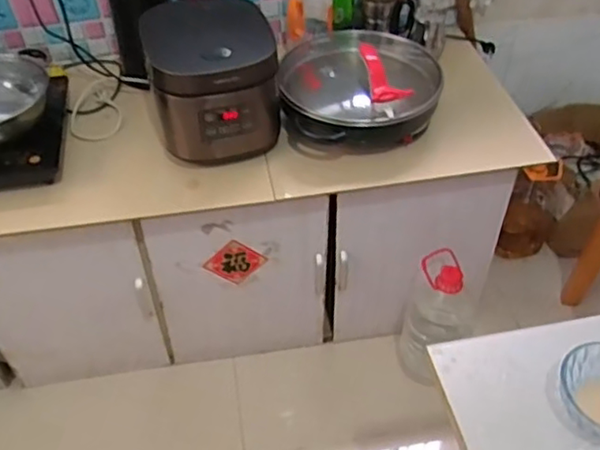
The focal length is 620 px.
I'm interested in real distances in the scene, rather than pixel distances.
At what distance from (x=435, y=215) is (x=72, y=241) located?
0.847 m

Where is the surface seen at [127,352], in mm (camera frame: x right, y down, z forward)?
(-473, 350, 1705)

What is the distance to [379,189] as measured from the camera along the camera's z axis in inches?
56.00

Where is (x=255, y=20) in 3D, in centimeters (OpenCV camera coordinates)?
(-9.4, -43.1, 131.4)

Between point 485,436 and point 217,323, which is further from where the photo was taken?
point 217,323

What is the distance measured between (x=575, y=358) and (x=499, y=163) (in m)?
0.703

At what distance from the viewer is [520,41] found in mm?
1870

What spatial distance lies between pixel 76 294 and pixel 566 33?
1.569 m

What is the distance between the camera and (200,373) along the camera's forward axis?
1.750 meters

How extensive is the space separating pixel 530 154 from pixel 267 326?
2.670 ft

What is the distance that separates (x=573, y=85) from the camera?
202.3cm

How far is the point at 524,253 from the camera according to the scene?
2.151 m

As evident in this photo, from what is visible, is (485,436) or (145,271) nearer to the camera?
(485,436)

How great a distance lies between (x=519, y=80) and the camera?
1968 millimetres

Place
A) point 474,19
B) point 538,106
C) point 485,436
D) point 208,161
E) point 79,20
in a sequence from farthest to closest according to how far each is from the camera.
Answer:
point 538,106
point 474,19
point 79,20
point 208,161
point 485,436

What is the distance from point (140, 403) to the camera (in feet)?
5.577

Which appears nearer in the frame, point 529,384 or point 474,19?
point 529,384

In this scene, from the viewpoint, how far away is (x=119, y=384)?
5.660 ft

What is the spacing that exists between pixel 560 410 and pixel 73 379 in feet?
4.500

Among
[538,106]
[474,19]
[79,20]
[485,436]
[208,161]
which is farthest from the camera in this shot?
[538,106]

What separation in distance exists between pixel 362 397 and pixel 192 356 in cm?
49.5

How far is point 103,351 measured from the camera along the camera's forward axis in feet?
5.552

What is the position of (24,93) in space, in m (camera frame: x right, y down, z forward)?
(-0.636, -0.303, 1.432)
